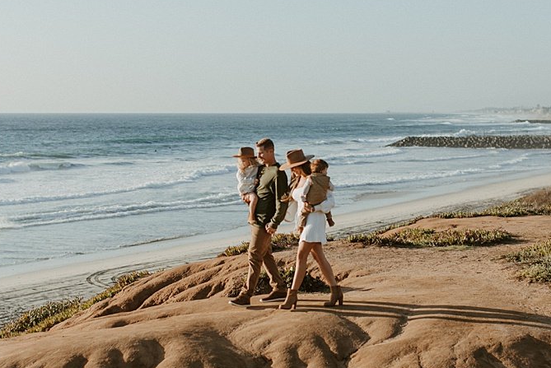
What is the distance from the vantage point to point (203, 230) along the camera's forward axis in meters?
22.2

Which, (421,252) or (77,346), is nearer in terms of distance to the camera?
(77,346)

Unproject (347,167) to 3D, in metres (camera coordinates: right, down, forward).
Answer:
(4.94, -1.12, 48.14)

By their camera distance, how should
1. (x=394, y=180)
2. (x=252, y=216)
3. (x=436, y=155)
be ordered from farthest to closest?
(x=436, y=155)
(x=394, y=180)
(x=252, y=216)

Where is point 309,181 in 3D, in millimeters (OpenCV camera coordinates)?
(400, -28, 8362)

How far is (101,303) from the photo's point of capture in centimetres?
1157

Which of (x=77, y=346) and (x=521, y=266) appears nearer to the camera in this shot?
(x=77, y=346)

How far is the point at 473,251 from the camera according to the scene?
12669mm

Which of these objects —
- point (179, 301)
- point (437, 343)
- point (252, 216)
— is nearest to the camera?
point (437, 343)

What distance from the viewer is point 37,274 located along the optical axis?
16.3 meters

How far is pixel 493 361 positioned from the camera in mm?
7118

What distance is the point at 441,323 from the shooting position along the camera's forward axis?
25.7 ft

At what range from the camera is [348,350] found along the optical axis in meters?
7.43

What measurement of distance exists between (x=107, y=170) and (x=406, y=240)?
36841 millimetres

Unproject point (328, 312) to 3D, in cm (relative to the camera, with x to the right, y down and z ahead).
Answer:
(63, 153, 837)

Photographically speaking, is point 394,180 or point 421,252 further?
point 394,180

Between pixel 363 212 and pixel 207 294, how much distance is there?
14.9m

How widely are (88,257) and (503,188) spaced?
71.2ft

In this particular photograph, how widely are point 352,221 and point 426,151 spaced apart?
4694 centimetres

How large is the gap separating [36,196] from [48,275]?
657 inches

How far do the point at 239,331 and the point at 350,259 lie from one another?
182 inches

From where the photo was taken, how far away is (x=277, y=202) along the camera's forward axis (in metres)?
8.54

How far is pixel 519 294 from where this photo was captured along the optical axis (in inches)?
373
